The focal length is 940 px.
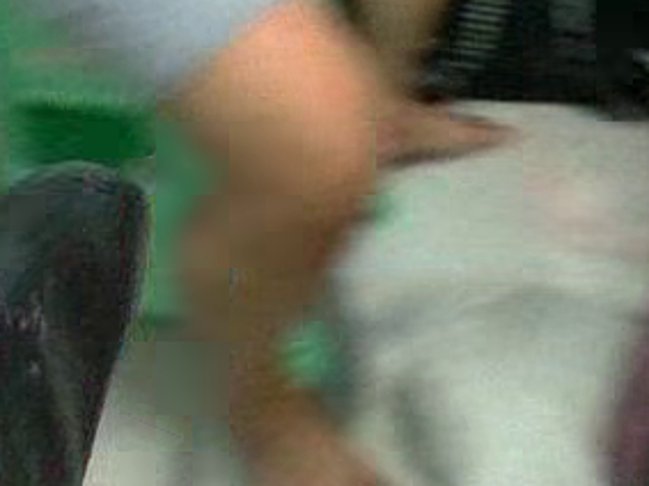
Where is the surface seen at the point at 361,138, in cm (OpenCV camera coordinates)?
(2.5, -7.0, 62.0)

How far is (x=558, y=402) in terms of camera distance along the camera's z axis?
0.953 m

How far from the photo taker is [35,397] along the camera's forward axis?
75 mm

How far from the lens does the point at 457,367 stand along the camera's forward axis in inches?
39.55

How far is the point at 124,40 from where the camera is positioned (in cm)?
60.5

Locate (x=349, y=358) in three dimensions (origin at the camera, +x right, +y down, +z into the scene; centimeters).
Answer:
(2.9, 12.7, 104.3)

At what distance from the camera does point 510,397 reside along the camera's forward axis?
0.968 meters

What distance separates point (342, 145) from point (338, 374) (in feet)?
1.534

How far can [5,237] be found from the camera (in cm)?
7.8

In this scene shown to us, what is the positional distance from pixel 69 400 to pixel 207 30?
531 mm

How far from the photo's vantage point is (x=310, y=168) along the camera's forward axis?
616 mm

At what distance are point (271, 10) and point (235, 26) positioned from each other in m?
0.027

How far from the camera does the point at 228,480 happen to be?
38.41 inches

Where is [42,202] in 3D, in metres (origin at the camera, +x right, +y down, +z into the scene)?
(-0.025, -0.004, 0.086)

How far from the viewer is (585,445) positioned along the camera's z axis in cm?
91.9
